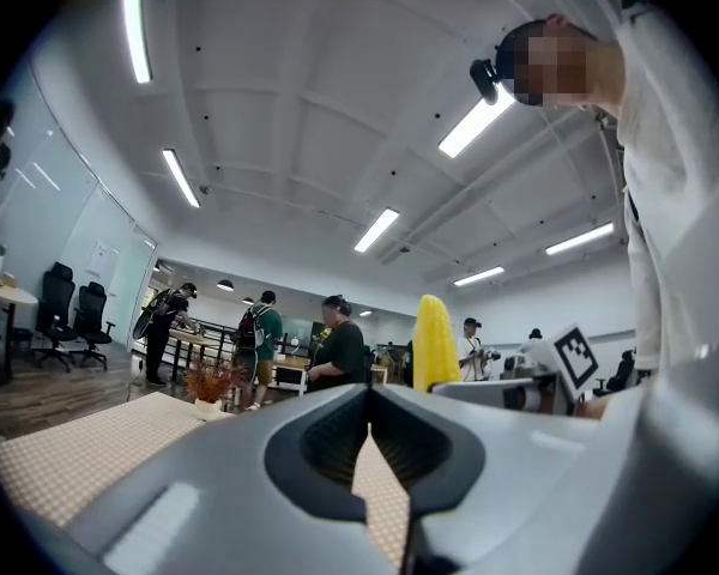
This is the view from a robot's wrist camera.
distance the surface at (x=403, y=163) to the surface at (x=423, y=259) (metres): 2.48
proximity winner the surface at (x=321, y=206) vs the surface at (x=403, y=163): surface at (x=403, y=163)
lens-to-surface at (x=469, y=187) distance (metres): 2.14
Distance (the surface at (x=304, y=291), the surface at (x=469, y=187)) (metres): 3.48
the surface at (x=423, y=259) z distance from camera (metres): 4.30
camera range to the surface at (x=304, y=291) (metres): 3.75
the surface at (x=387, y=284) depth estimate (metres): 4.57
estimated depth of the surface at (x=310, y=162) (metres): 2.51
